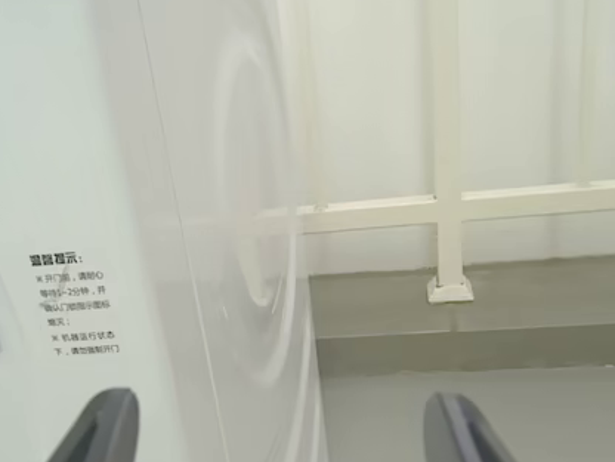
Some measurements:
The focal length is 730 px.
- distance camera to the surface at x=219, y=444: 347 mm
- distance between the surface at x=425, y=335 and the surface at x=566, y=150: 341 mm
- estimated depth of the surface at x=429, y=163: 1099 mm
